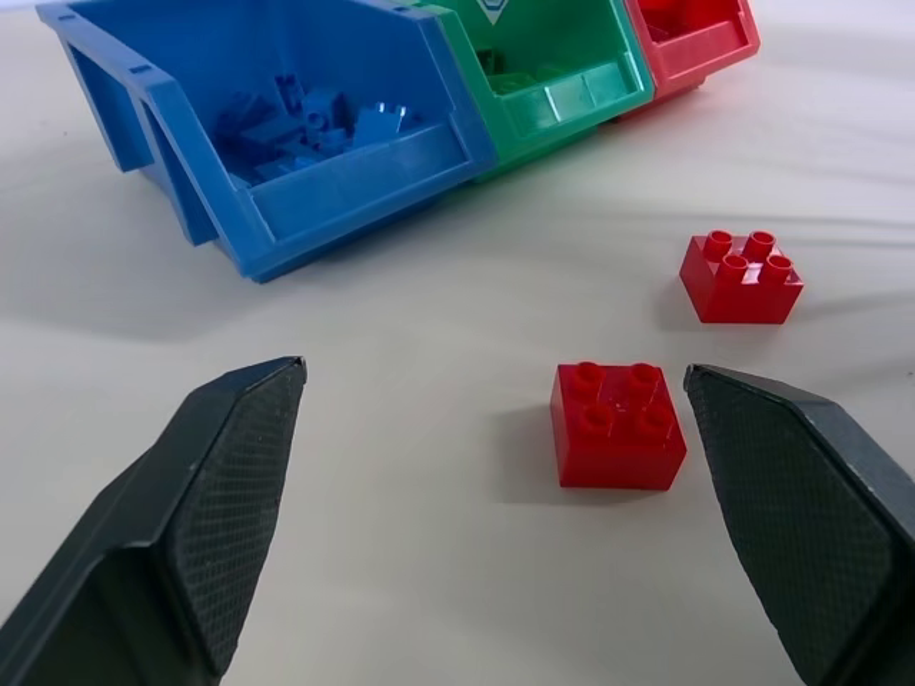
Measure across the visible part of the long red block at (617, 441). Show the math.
Actual size ≈ 3.6 cm
Edges: (616, 487), (619, 365)
Size in the image = √((619 − 616)² + (487 − 365)²) = 122 px
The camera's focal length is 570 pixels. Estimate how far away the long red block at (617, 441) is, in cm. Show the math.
Distance = focal length × actual size ÷ size in the image = 570 × 3.6 ÷ 122 = 16.8 cm
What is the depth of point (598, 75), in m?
0.295
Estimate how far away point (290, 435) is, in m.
0.095
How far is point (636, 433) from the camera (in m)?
0.153
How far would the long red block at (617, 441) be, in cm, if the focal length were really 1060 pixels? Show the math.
Distance = focal length × actual size ÷ size in the image = 1060 × 3.6 ÷ 122 = 31.3 cm
